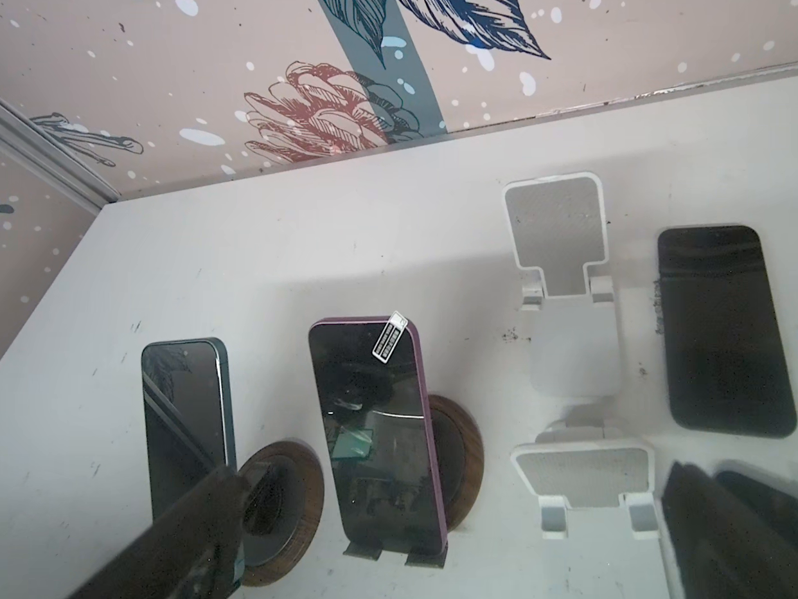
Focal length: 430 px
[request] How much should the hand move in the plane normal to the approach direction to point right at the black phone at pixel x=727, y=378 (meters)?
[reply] right by 0.185, down by 0.123
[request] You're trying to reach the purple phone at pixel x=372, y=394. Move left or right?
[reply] left
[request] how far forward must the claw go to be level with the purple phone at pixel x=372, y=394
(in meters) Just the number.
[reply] 0.130
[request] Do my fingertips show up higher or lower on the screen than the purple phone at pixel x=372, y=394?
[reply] lower
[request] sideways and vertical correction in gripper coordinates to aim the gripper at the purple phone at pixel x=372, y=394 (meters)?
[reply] left by 0.049, down by 0.106
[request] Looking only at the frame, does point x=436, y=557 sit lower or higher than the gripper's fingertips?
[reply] lower
